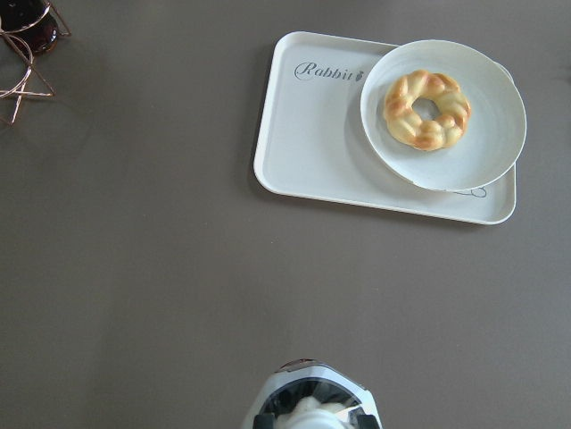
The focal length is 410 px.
Prompt: How far is the point at [92, 14] from where the picture was taken?
[A] 7.0 centimeters
[B] 13.9 centimeters
[C] 53.9 centimeters
[D] 27.3 centimeters
Response: [C] 53.9 centimeters

Prompt: I'd like the distance from the camera to the point at [388, 264].
[A] 46.2 centimeters
[B] 114.8 centimeters
[C] 180.9 centimeters
[D] 72.9 centimeters
Response: [A] 46.2 centimeters

Prompt: I'd like the distance from the camera to the point at [100, 100].
[A] 23.0 centimeters
[B] 50.4 centimeters
Response: [B] 50.4 centimeters

Prompt: The point at [26, 167] or the point at [11, 382], which one's closer?
[A] the point at [26, 167]
[B] the point at [11, 382]
Response: [B] the point at [11, 382]

Prompt: Depth reading at the point at [293, 263]?
[A] 86.1 centimeters
[B] 24.4 centimeters
[C] 45.8 centimeters
[D] 162.0 centimeters
Response: [C] 45.8 centimeters

Prompt: depth from camera for the point at [378, 273]
[A] 45.9 centimeters
[B] 21.0 centimeters
Response: [A] 45.9 centimeters

